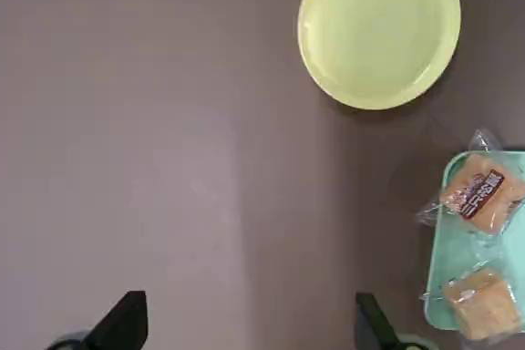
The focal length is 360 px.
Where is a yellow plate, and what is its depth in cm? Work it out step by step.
Pixel: (380, 19)
Edge pixels: (298, 34), (458, 34)
Apparent size = 458 - 298 = 160 px
True size ≈ 18.5 cm
Distance = focal length * true size / apparent size = 360 * 18.5 / 160 = 41.6 cm
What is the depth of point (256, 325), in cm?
53.8
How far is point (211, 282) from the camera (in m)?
0.522
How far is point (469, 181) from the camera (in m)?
0.431
